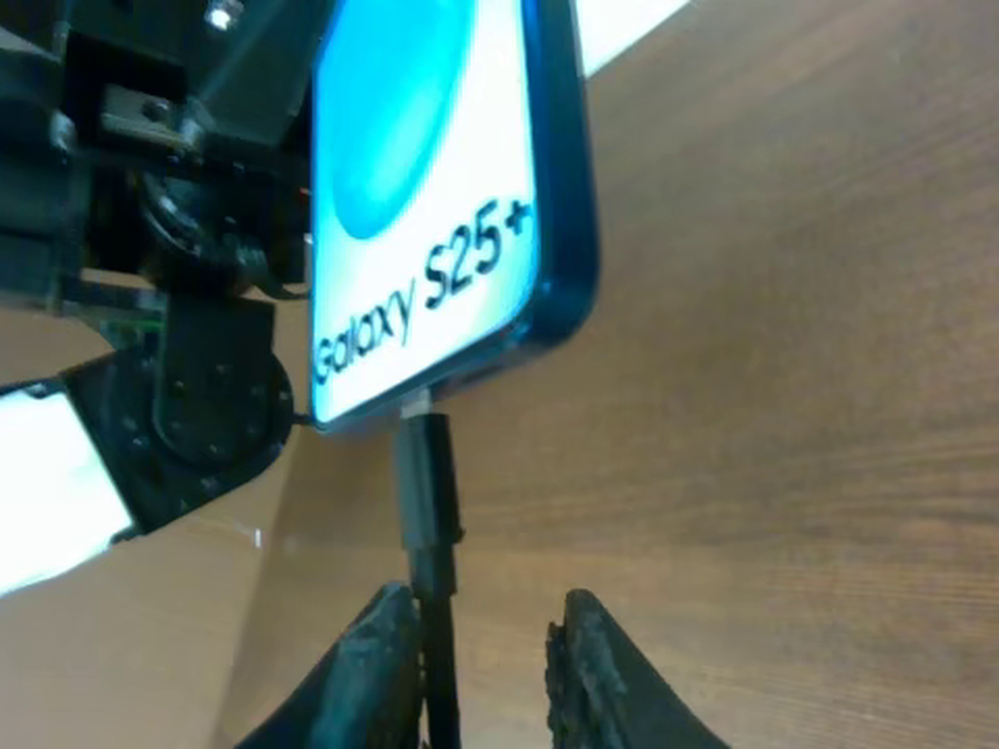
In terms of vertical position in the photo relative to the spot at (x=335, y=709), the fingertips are further up.
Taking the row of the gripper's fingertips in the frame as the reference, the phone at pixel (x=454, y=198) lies above it.
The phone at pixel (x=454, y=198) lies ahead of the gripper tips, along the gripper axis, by 18 millimetres.
